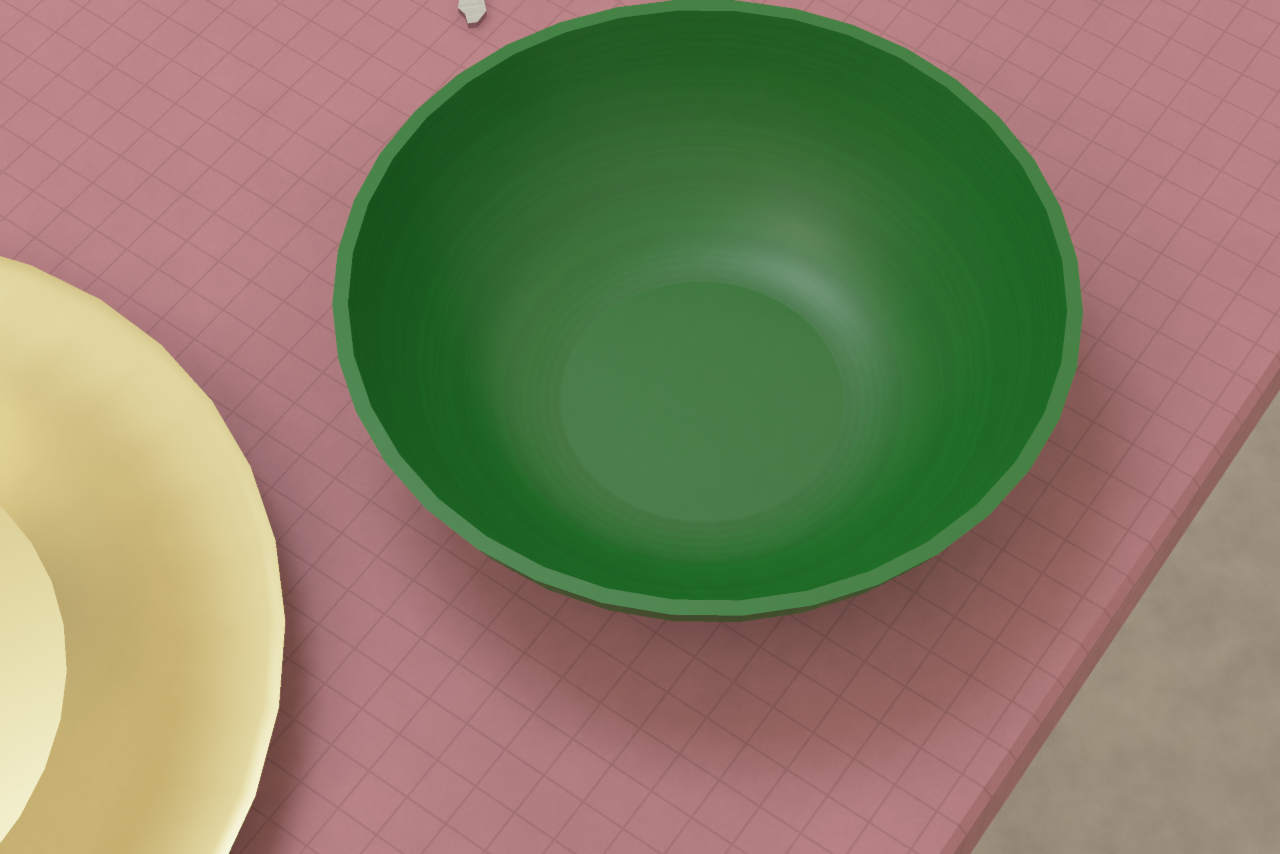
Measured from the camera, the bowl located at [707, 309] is 487 millimeters away.
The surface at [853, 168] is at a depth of 484 millimeters.
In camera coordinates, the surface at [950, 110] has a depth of 465 millimeters.
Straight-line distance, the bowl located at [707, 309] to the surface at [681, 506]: 49 millimeters.
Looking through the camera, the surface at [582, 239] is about 489 millimeters away.
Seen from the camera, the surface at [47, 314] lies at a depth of 473 millimeters.
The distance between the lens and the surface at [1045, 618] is 453 millimeters.
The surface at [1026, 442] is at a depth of 421 millimeters.
